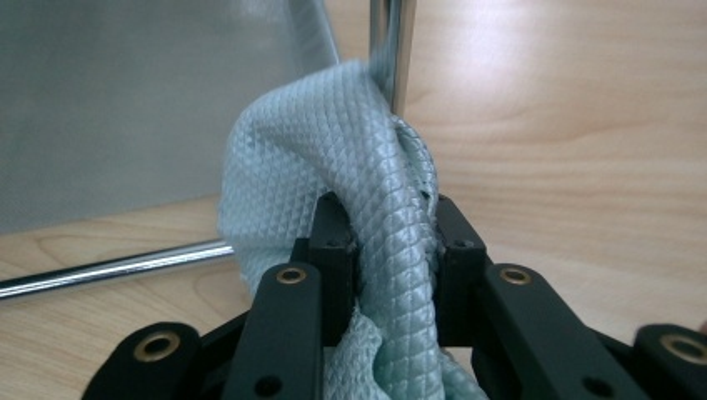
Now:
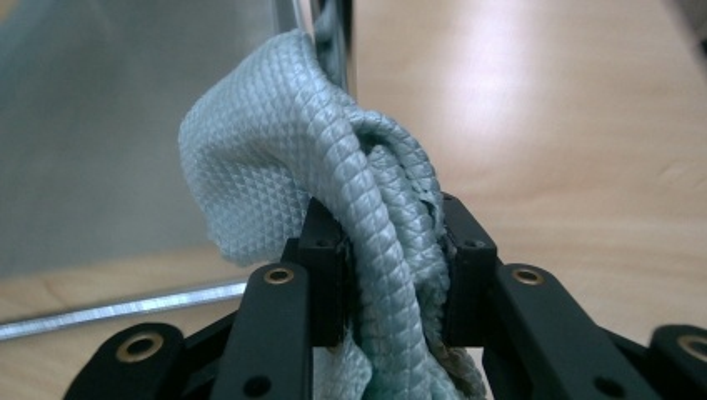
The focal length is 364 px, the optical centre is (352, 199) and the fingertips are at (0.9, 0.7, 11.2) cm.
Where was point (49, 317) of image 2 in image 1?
[44, 277]
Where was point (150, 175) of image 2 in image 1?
[144, 121]
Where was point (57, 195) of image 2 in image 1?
[40, 144]
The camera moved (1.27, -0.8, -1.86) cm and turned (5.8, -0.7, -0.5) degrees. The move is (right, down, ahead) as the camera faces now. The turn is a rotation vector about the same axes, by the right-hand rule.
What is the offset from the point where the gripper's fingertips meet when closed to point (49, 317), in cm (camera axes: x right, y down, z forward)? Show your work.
Match in image 1: (44, 277)
Lens distortion: small
Without the rotation = (44, 277) rotated by (-5.8, 0.7, 0.5) degrees = (43, 313)
Parallax in x = 43 - 49 = -6 px, too small to triangulate
Estimated depth ≈ 16.3 cm
Right of the camera = (x - centre x) * depth / focal length = (49 - 352) * 16.3 / 364 = -13.6 cm
Down from the camera = (y - centre y) * depth / focal length = (317 - 199) * 16.3 / 364 = 5.3 cm
From the fingertips = (right, down, depth) - fingertips = (-13.6, 5.3, 16.3) - (0.9, 0.7, 11.2) = (-14.5, 4.6, 5.1) cm
Would the fingertips close on that exact spot? no
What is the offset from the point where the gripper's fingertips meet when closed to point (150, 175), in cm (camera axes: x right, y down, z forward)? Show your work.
Match in image 1: (144, 121)
Lens distortion: small
Without the rotation = (144, 121) rotated by (-5.8, 0.7, 0.5) degrees = (154, 158)
Parallax in y = 158 - 175 = -17 px
Pixels from centre = 158 - 199 = -41 px
Depth = (focal length * move down - pixels from centre * move ahead) / parallax = (364 * (-0.8) - (-41) * (-1.86)) / (-17) = (-291.2 - 76.26) / (-17) = -367.46 / (-17) = 21.6 cm
Right of the camera = (x - centre x) * depth / focal length = (150 - 352) * 21.6 / 364 = -12.0 cm
Down from the camera = (y - centre y) * depth / focal length = (175 - 199) * 21.6 / 364 = -1.4 cm
From the fingertips = (right, down, depth) - fingertips = (-12.0, -1.4, 21.6) - (0.9, 0.7, 11.2) = (-12.9, -2.1, 10.4) cm
Would the fingertips close on that exact spot? no
